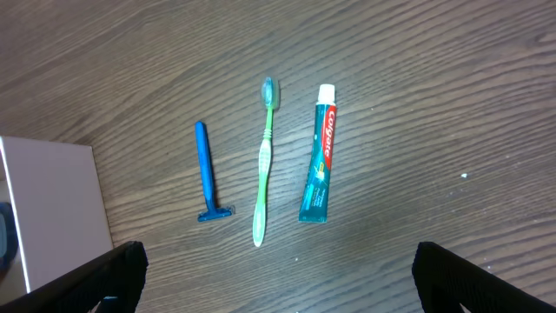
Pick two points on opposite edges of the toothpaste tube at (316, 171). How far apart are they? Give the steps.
Actual size ≈ 14.6 cm
Edge pixels: (312, 222), (325, 84)
Apparent size = √((325 - 312)² + (222 - 84)²) = 139 px
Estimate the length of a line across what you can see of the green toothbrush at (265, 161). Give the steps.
Actual size ≈ 18.3 cm
Edge pixels: (261, 244), (271, 78)
Apparent size = √((271 - 261)² + (244 - 78)²) = 166 px
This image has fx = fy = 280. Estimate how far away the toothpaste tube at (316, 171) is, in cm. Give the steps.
Distance = focal length × actual size / apparent size = 280 × 14.6 / 139 = 29.4 cm
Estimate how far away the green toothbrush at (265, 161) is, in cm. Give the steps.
Distance = focal length × actual size / apparent size = 280 × 18.3 / 166 = 30.9 cm
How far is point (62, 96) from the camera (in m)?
0.38
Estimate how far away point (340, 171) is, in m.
0.31
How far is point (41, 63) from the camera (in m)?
0.39
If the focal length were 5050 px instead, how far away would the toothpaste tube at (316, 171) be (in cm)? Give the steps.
Distance = focal length × actual size / apparent size = 5050 × 14.6 / 139 = 530.4 cm
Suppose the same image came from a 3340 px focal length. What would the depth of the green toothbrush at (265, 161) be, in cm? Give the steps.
Distance = focal length × actual size / apparent size = 3340 × 18.3 / 166 = 368.2 cm
